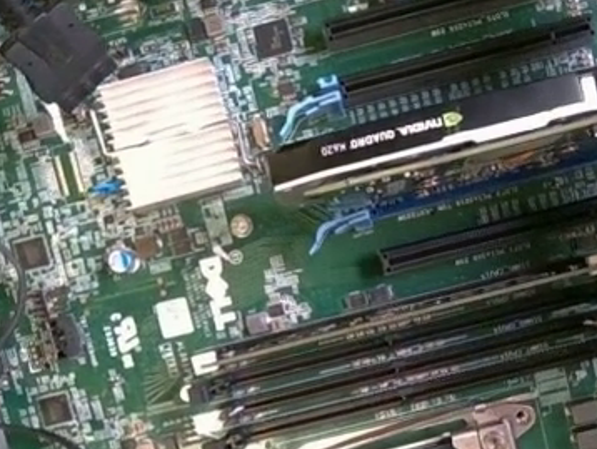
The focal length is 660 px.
<question>Moving sideways, through which edge could the finned heatsink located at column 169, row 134 leave the frame only after the longer trip: left or right?</question>
<answer>right</answer>
<question>Which way, left or right, should you tell someone standing in front of the camera and facing it to turn so the finned heatsink is straight ahead?</question>
<answer>right</answer>
